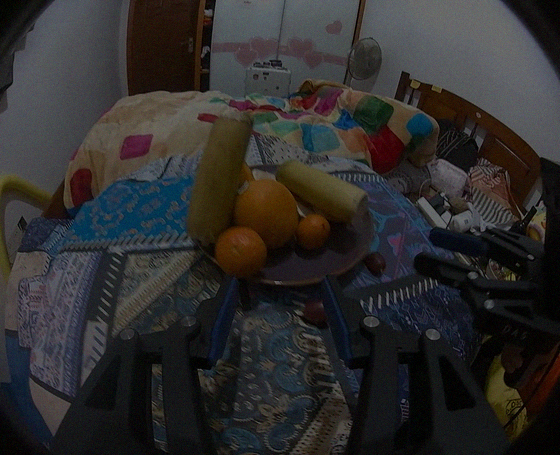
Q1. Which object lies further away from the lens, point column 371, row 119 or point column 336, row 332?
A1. Of point column 371, row 119 and point column 336, row 332, the one farther from the camera is point column 371, row 119.

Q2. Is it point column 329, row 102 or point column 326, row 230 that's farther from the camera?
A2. Given point column 329, row 102 and point column 326, row 230, the farther one from the lens is point column 329, row 102.

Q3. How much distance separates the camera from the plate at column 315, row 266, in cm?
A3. The depth at the plate at column 315, row 266 is 18.7 centimetres.

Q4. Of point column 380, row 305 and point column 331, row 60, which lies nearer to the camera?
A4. For point column 380, row 305 versus point column 331, row 60, closer to the camera is point column 380, row 305.

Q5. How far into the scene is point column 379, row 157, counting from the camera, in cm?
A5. In this image, the depth of point column 379, row 157 is roughly 58.7 centimetres.

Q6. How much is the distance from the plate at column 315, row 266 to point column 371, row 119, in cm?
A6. The segment joining the plate at column 315, row 266 and point column 371, row 119 has a length of 68.0 centimetres.

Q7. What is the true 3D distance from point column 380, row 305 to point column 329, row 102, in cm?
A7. In the real scene, point column 380, row 305 and point column 329, row 102 are separated by 88.0 centimetres, point to point.

